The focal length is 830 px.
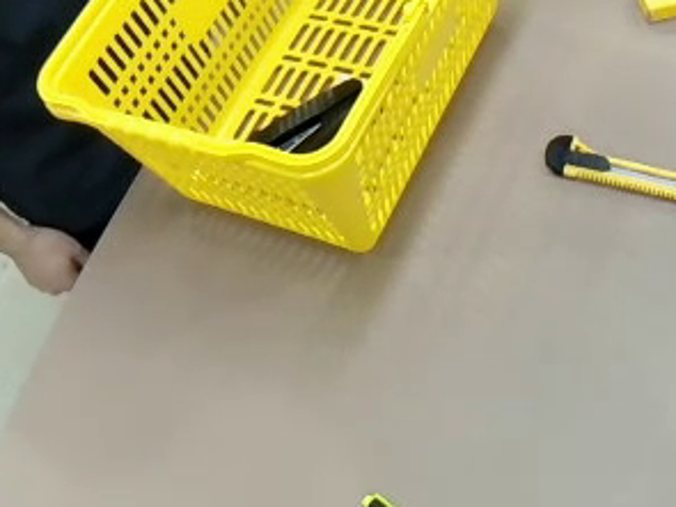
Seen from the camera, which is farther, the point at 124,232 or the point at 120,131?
the point at 124,232

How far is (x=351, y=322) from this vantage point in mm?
642

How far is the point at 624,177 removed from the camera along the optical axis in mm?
631

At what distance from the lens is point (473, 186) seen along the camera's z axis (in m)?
0.670

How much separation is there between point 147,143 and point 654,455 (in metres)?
0.418

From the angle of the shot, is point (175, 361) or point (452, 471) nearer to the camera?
point (452, 471)

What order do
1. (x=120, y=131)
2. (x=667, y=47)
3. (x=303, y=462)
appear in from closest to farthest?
(x=120, y=131)
(x=303, y=462)
(x=667, y=47)

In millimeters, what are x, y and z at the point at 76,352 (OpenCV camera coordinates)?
(-228, 80, 695)

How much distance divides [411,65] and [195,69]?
22.6 cm

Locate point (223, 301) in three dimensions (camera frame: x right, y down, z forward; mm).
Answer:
(-94, 38, 678)

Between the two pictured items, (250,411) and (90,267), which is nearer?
(250,411)

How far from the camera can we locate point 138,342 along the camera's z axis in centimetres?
68.1

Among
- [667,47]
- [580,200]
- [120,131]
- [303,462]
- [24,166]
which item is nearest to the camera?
[120,131]

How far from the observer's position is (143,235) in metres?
0.730

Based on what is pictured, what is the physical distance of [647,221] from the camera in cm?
62.0

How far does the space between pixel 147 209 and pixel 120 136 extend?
18.1cm

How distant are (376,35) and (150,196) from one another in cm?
25.4

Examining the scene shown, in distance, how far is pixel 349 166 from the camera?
0.529 m

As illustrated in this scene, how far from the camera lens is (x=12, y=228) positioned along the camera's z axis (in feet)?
2.945

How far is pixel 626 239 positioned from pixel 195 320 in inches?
13.84

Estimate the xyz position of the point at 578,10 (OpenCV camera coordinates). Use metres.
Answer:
(0.217, -0.232, 0.733)

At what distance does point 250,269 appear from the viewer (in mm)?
686

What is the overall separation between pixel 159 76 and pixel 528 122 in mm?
309
